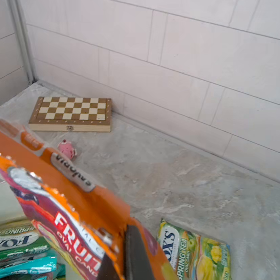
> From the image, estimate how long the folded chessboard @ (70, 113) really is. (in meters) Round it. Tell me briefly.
Roughly 0.24 m.
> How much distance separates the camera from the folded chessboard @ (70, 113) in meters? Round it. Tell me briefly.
0.70 m.
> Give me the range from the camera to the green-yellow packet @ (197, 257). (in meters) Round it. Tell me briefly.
Roughly 0.43 m.
